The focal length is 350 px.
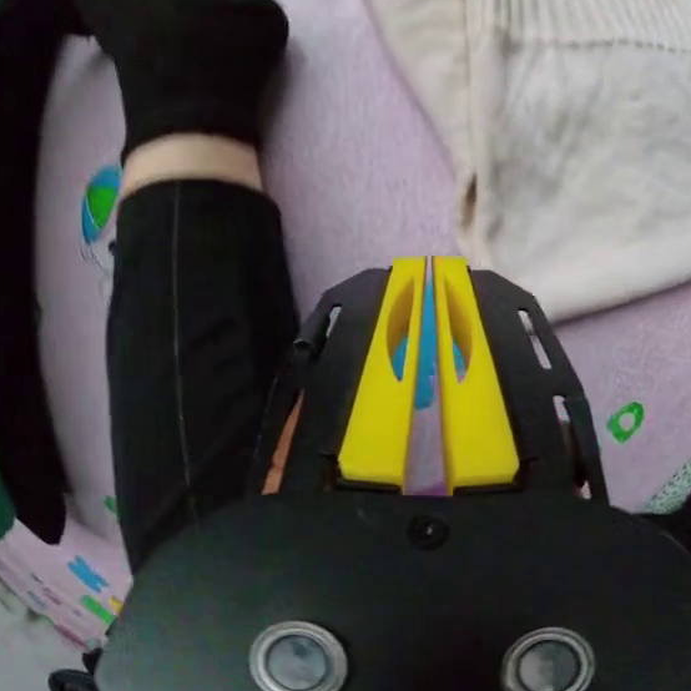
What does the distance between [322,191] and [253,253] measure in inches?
3.33

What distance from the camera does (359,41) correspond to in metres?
0.18

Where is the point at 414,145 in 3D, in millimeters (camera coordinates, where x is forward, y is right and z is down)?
(203, 43, -133)

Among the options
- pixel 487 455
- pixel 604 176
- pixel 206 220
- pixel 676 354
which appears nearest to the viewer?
pixel 487 455

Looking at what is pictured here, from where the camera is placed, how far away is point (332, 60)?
0.619 feet

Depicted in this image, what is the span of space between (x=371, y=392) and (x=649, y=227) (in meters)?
0.27

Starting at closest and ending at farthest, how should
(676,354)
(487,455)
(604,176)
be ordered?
(487,455) < (604,176) < (676,354)

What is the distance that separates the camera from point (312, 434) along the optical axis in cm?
7.5

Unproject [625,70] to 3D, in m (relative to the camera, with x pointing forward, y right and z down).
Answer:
(0.146, 0.206, -0.200)

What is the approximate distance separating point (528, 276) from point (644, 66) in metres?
0.20

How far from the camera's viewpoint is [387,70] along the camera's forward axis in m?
0.19

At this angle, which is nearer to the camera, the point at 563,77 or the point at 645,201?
the point at 563,77

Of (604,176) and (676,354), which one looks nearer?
(604,176)

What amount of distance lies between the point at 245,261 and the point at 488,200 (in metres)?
0.15

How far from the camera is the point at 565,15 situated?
13.7 centimetres

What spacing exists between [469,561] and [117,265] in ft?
0.60

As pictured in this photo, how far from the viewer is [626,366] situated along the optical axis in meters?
0.23

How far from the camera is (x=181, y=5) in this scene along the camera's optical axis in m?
0.12

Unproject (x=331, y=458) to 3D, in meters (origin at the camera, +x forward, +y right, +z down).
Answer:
(0.073, -0.004, 0.024)

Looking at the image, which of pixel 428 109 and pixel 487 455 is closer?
pixel 487 455

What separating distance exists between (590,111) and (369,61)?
165 mm

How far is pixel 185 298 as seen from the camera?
14.7 centimetres

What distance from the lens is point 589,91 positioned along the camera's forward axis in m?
0.16
